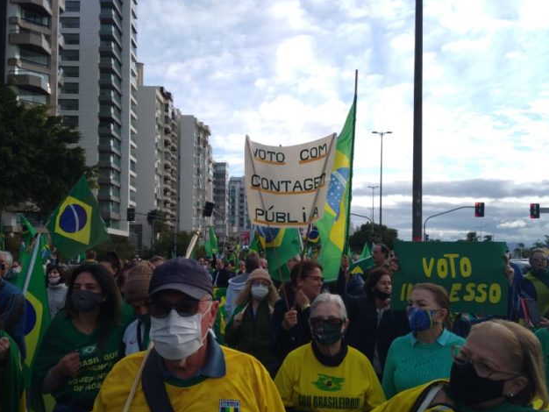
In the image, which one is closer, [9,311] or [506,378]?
[506,378]

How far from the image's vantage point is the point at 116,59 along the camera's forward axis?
258 feet

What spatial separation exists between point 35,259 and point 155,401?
3.74 meters

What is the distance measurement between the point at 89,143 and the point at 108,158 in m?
3.52

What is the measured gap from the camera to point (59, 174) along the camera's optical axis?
35.2 meters

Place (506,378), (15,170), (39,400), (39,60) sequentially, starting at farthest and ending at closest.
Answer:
(39,60) > (15,170) > (39,400) > (506,378)

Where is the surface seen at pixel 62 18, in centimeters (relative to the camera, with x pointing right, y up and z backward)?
(-2698, 2382, -7663)

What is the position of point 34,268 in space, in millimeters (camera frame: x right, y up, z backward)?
(-2222, -581, -5486)

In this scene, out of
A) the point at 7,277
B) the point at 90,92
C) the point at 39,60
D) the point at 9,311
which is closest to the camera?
the point at 9,311

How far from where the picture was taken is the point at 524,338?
237 cm

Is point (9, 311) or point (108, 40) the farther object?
point (108, 40)

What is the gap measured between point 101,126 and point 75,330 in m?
76.1

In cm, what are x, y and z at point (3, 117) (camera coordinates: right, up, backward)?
(-1485, 486, -3265)

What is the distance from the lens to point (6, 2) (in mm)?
56357

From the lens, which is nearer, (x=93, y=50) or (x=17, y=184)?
(x=17, y=184)

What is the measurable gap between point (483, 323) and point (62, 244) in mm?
5671

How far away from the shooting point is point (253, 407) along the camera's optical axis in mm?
2355

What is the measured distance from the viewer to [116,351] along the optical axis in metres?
3.81

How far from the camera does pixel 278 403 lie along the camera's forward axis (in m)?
2.46

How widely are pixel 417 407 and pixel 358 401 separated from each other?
4.18ft

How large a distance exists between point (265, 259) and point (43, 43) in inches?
2109

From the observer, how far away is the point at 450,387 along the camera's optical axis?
238 centimetres

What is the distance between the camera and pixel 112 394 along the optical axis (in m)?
2.35
